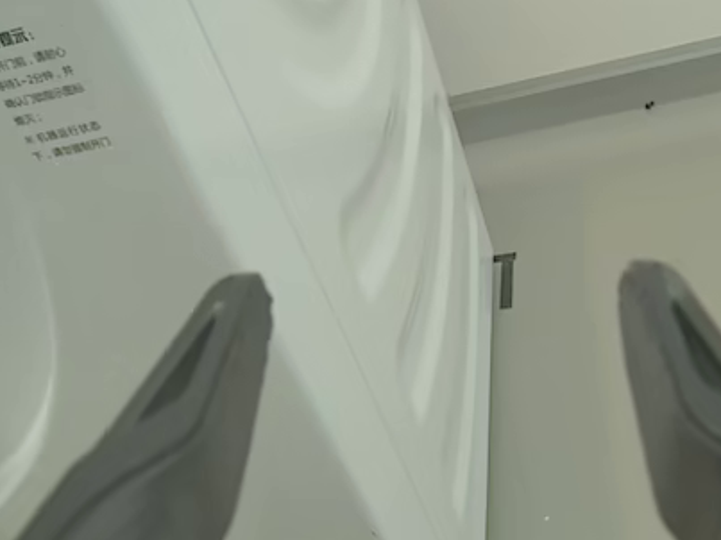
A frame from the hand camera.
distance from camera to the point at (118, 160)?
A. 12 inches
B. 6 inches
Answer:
A
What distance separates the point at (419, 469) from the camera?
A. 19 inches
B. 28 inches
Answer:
A
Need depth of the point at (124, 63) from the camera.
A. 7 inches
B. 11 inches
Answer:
B
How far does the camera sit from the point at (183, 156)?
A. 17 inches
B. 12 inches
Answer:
B
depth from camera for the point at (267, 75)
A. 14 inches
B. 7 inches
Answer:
A
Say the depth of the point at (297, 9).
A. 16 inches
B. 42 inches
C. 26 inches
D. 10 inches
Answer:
A
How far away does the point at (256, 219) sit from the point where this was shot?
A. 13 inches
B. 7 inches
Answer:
A
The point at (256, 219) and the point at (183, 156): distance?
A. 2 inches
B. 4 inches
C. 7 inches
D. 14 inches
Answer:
A
